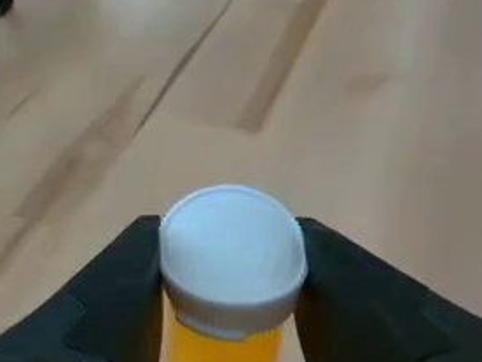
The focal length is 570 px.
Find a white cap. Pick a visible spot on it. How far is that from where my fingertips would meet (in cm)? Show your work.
Where the fingertips would meet: pixel (228, 242), depth ≈ 11.0 cm
White cap: pixel (231, 235), depth ≈ 9.2 cm
Ahead = object depth − fingertip depth = 9.2 − 11.0 = -1.8 cm
Right of the fingertips ≈ -0.1 cm
Down from the fingertips ≈ -0.4 cm
Straight-line distance = √(ahead² + right² + down²) = √((-1.8)² + (-0.1)² + (-0.4)²) = 1.8 cm
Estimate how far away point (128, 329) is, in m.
0.065
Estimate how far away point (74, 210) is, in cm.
18.8
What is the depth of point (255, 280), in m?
0.087
